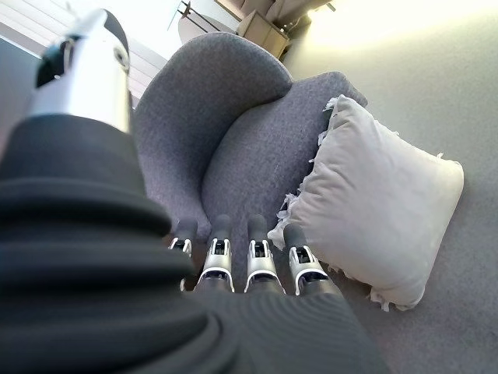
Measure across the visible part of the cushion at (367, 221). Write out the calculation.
True size ≈ 31.5 cm
Endpoints: (343, 270), (407, 143)
Size in the image = √((407 - 343)² + (270 - 143)²) = 142 px
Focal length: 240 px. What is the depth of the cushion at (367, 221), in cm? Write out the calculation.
Depth = focal length × true size / size in the image = 240 × 31.5 / 142 = 53.2 cm
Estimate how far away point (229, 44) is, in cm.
75.2
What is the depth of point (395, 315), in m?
0.587
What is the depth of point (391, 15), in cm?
108.5
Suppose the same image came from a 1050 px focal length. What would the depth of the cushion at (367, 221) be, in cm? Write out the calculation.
Depth = focal length × true size / size in the image = 1050 × 31.5 / 142 = 232.9 cm
